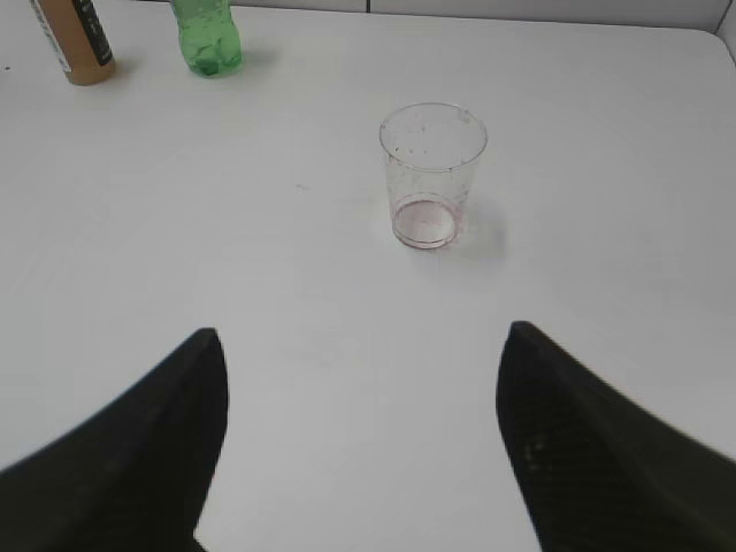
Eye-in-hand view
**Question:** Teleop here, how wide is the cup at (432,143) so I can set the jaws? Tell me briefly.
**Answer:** Something like 59 millimeters.

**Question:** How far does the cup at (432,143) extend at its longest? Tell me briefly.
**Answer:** 105 millimeters end to end.

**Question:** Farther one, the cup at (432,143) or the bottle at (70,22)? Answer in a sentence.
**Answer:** The bottle is the more distant one.

